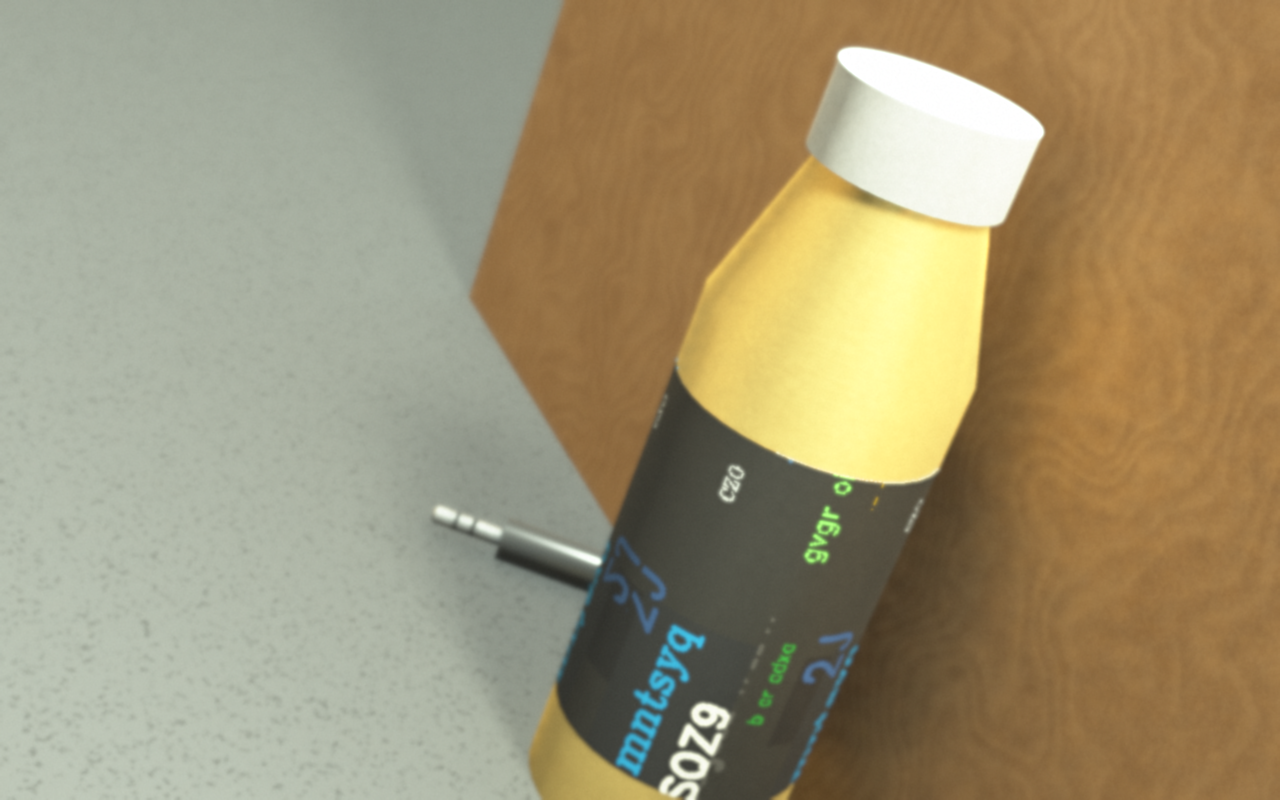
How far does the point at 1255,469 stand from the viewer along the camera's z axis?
0.737ft

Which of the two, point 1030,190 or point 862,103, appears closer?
point 862,103

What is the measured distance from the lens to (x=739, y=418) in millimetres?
252

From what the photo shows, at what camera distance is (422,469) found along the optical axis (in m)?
0.370

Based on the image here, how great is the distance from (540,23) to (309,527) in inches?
17.25

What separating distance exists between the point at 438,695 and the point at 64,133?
0.762 feet

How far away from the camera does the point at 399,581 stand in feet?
1.082

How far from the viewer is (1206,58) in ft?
0.787

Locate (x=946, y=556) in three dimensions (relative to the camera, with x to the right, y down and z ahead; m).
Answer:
(0.047, 0.024, 0.277)

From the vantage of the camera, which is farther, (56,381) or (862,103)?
(56,381)

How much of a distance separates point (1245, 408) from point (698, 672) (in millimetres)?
87

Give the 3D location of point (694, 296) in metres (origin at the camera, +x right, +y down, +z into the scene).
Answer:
(0.011, -0.020, 0.355)

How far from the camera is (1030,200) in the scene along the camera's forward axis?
26.8 centimetres

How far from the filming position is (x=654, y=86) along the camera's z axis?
14.96 inches

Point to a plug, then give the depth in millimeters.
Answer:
(529, 548), 343 millimeters

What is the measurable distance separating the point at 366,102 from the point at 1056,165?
34.5 centimetres

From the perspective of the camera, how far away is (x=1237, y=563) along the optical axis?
226 mm
